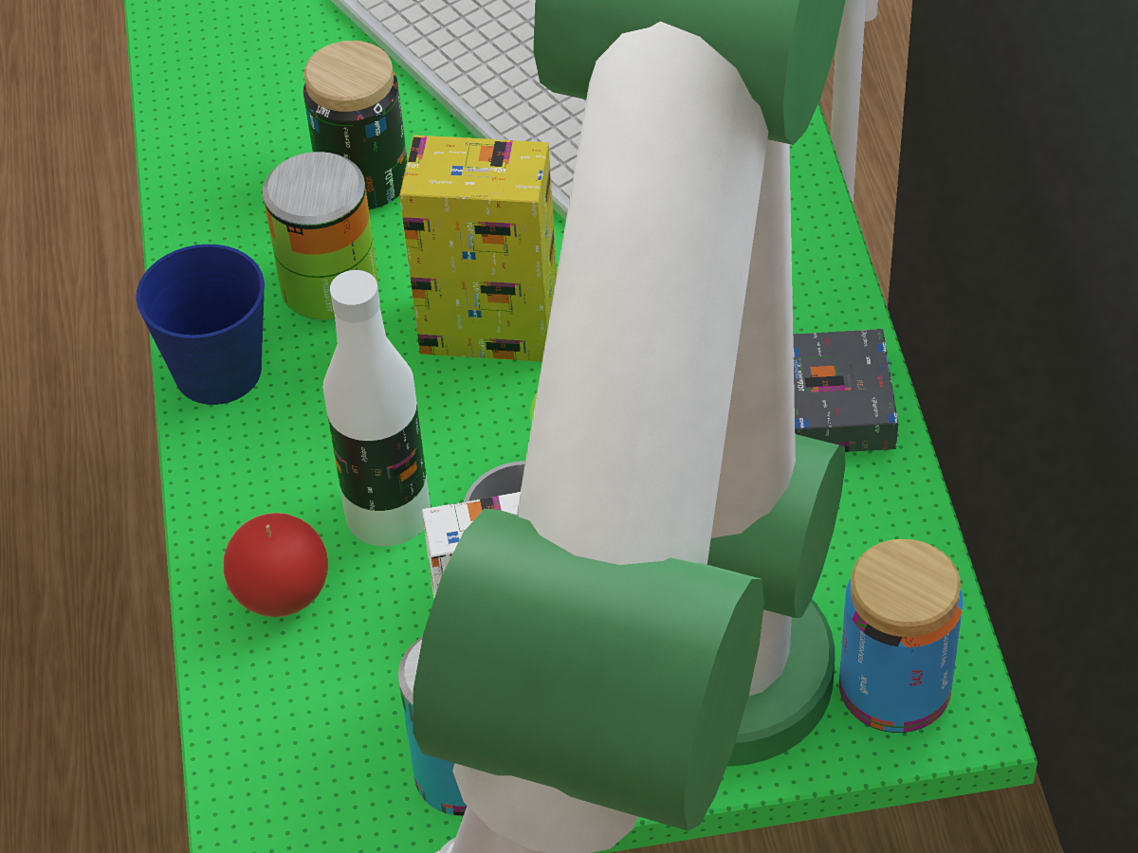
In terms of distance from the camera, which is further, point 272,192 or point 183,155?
point 183,155

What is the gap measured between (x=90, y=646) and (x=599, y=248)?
151.9 centimetres

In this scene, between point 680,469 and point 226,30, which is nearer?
point 680,469

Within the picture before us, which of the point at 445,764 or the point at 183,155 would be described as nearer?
the point at 445,764

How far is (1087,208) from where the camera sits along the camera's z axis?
1.947 metres

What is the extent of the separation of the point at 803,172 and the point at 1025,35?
21.8cm

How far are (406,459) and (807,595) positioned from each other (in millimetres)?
312

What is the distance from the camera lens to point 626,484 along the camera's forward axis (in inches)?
41.86

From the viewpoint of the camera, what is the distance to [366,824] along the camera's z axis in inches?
64.58

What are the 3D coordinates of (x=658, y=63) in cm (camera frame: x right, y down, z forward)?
(3.9, -15.9, 112.8)

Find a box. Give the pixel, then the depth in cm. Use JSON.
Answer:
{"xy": [480, 245], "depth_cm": 179.8}

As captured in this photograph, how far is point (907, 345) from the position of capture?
267.1 cm

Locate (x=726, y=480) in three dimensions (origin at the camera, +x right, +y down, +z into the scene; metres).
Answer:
(0.089, 0.030, 1.457)

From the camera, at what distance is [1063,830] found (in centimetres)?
231.4

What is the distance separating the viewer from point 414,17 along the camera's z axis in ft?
6.928

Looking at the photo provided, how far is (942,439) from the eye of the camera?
2571 mm

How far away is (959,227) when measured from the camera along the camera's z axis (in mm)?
2365

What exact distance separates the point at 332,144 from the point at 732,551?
22.94 inches
